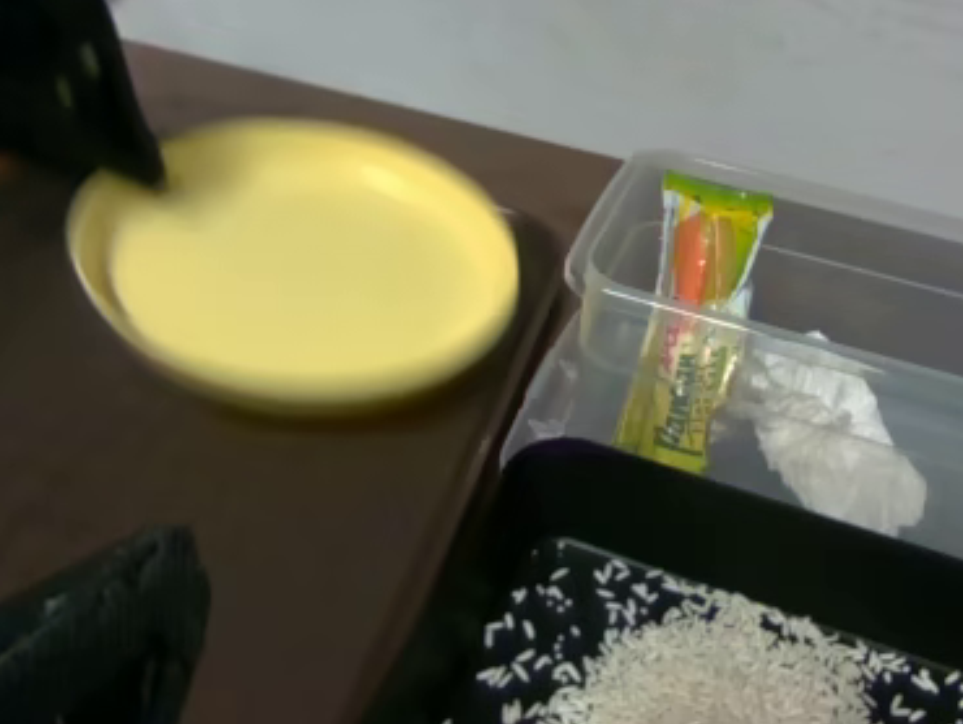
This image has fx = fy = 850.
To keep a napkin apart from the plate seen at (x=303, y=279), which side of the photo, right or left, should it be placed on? Right.
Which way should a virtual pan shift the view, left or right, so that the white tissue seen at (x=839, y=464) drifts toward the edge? Left.
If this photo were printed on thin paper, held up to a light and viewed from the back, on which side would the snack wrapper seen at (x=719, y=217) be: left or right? Left.
